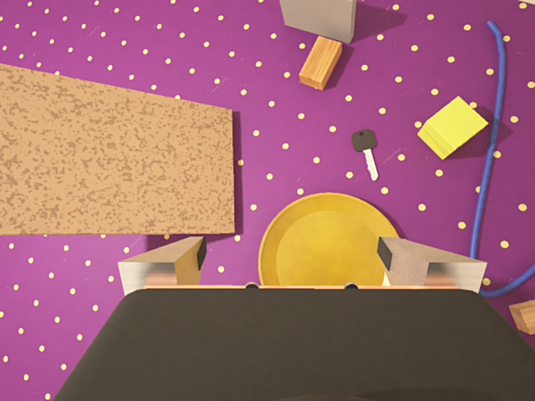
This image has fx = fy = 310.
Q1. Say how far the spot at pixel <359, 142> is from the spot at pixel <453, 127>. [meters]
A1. 0.080

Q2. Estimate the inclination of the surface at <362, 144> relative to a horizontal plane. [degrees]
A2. 0

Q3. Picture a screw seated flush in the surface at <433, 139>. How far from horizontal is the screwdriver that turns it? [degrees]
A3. 0

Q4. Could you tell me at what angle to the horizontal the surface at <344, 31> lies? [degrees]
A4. 90

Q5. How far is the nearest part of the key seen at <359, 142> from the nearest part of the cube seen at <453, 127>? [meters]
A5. 0.039

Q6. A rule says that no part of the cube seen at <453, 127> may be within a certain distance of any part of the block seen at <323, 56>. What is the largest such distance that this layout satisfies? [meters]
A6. 0.105

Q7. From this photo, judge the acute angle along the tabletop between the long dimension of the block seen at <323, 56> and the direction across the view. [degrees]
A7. 63

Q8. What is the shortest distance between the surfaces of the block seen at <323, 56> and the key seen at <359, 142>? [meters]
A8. 0.058

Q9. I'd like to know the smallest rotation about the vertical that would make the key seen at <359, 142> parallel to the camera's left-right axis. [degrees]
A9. 78

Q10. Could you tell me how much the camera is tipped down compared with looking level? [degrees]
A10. 75

